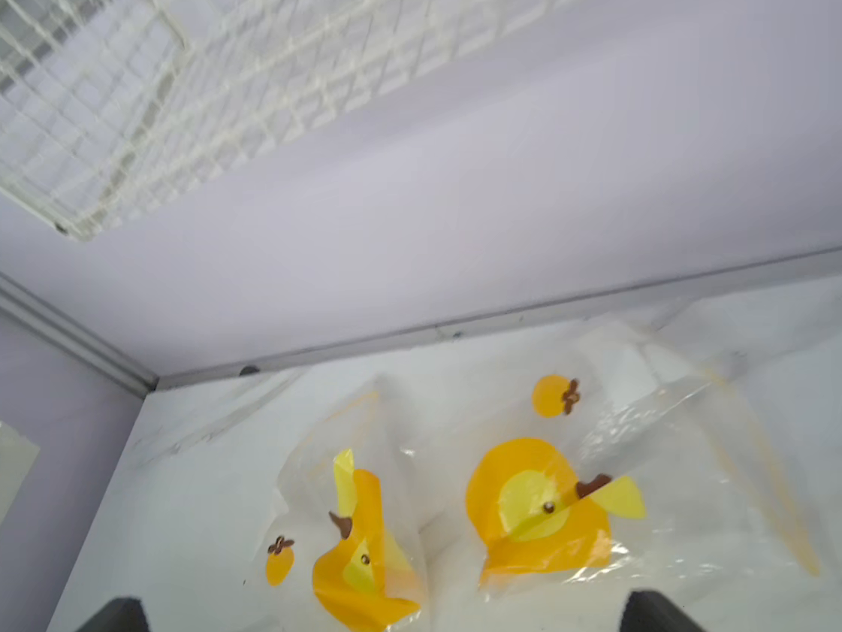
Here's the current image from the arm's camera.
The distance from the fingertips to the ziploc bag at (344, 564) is 0.305 m.
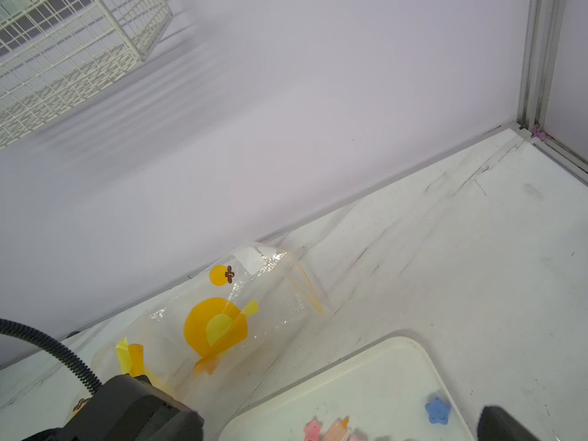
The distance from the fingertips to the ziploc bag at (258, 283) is 0.362 m.
